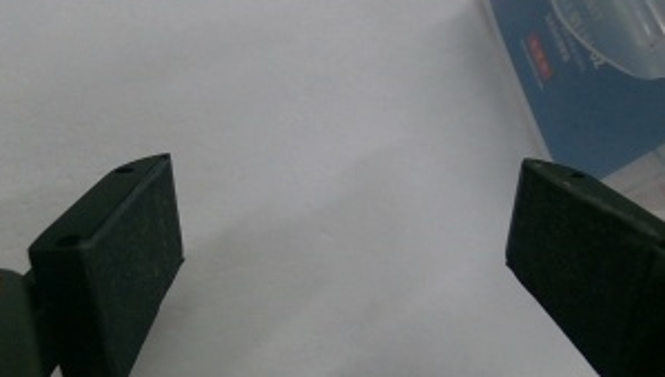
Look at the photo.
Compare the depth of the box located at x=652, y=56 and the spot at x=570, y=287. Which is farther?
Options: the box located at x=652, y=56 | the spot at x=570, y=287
the box located at x=652, y=56
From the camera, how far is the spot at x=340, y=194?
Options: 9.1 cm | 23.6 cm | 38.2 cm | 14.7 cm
14.7 cm
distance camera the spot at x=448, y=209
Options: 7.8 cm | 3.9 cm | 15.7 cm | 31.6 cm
15.7 cm
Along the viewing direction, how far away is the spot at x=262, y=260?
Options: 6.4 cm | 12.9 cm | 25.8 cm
12.9 cm
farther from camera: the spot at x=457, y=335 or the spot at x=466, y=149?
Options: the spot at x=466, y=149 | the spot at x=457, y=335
the spot at x=466, y=149
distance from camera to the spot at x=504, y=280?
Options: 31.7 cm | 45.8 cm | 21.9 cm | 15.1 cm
15.1 cm
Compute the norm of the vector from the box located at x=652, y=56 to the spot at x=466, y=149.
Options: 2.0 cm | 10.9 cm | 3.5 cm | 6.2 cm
6.2 cm
